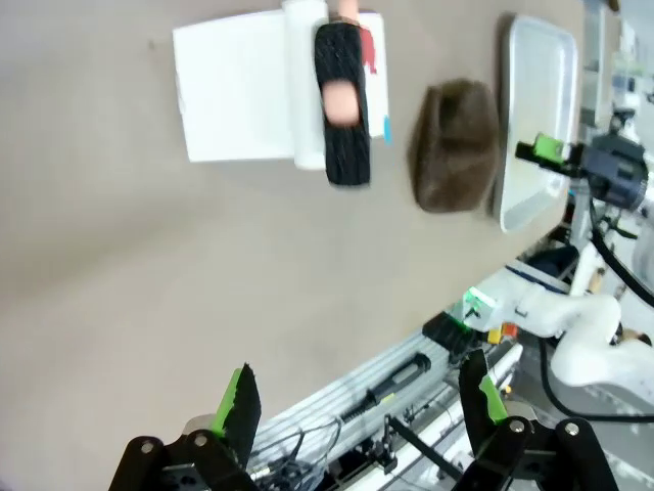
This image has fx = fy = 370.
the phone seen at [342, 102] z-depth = 15 cm.
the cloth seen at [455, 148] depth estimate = 39 cm.
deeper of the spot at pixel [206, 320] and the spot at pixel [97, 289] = The spot at pixel [206, 320].
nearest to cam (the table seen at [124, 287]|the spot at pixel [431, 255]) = The table seen at [124, 287].
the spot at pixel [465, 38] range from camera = 38 cm.
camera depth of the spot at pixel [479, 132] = 39 cm.
